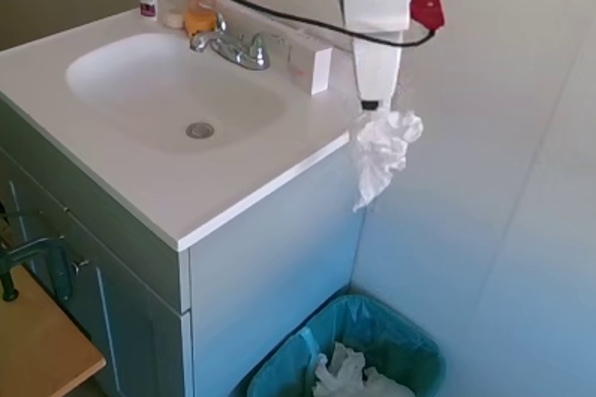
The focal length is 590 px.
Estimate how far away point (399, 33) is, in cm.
57.7
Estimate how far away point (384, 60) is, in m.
0.583
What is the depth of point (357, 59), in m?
0.587
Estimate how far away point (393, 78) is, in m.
0.593
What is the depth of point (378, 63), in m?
0.586
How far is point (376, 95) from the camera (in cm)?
60.8
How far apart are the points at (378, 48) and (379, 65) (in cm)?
1.7
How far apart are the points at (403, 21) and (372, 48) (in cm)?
3.9
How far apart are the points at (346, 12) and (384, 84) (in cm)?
8.4
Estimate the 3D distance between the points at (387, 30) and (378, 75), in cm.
4.7
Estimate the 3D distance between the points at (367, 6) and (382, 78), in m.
0.075
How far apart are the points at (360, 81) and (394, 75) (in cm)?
3.5
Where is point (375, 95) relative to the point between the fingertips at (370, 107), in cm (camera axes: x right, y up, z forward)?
-2.5, 1.0, -14.2
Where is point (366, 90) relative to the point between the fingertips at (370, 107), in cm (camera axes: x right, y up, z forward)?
-3.5, 1.5, -14.4
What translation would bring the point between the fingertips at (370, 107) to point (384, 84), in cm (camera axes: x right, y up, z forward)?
-1.8, 2.0, -15.2
